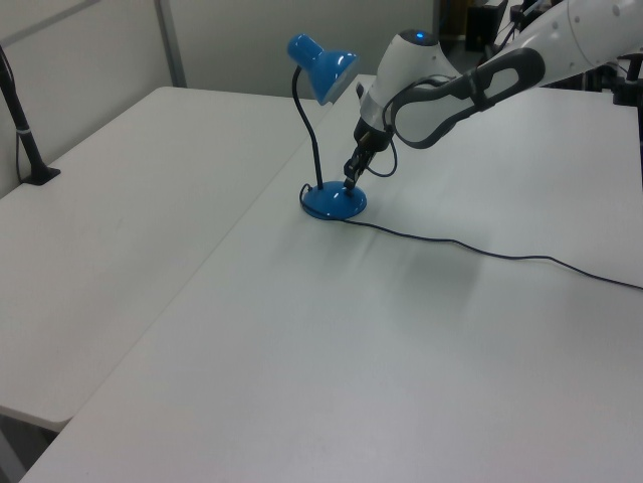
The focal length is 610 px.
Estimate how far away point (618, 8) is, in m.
0.82
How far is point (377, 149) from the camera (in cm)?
117.9
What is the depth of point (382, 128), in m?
1.14
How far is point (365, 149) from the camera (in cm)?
118.1
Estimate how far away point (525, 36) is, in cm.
90.0
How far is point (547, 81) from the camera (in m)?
0.91
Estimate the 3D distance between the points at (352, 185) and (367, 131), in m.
0.15
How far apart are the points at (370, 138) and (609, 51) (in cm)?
43.9
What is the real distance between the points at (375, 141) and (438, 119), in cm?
20.8
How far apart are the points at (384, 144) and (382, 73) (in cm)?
14.6
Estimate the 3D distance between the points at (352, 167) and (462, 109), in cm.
29.4
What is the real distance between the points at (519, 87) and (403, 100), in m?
0.18
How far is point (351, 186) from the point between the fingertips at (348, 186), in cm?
1.4
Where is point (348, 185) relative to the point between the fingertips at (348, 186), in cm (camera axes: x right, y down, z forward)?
-0.1, -0.1, -1.7
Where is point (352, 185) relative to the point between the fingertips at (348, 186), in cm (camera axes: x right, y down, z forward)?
0.8, -0.1, -1.5
